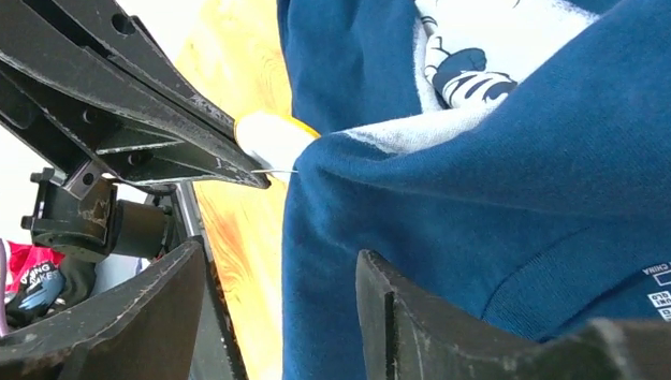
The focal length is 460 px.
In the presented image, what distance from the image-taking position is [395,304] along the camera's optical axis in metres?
0.094

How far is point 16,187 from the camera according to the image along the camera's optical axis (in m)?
0.419

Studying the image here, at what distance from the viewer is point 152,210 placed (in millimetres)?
514

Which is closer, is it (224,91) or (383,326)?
(383,326)

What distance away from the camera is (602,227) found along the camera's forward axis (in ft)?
0.515

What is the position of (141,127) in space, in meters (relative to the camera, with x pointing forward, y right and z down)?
(0.188, -0.082, -0.026)

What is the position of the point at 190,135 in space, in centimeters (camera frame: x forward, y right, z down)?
(17.3, -5.6, -2.1)

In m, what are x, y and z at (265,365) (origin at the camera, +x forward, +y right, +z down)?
(0.342, -0.053, 0.133)

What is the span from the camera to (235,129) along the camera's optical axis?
0.174 metres

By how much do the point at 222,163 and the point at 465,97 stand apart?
11.1cm

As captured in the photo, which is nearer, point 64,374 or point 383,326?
point 64,374

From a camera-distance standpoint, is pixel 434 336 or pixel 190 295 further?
pixel 190 295

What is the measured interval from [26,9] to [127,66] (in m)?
0.037

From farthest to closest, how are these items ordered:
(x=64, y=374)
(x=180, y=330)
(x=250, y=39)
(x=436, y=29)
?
(x=250, y=39), (x=436, y=29), (x=180, y=330), (x=64, y=374)

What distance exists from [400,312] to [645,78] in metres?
0.089

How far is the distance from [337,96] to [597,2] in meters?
0.140

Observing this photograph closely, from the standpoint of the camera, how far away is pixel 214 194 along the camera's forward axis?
1.553 feet

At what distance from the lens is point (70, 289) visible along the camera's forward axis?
0.707 metres

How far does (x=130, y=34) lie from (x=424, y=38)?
14.4 centimetres

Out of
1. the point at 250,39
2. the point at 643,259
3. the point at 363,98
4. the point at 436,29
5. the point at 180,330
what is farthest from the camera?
the point at 250,39

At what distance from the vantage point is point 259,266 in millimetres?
380

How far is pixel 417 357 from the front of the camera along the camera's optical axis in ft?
0.239

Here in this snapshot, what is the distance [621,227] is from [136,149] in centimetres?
18.2
